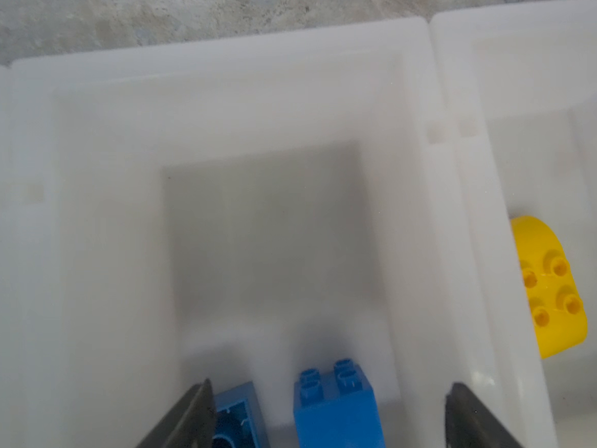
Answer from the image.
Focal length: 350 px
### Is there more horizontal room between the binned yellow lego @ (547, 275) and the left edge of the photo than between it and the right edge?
yes

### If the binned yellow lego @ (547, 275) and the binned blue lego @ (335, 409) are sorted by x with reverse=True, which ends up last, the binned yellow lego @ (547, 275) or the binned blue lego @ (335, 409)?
the binned blue lego

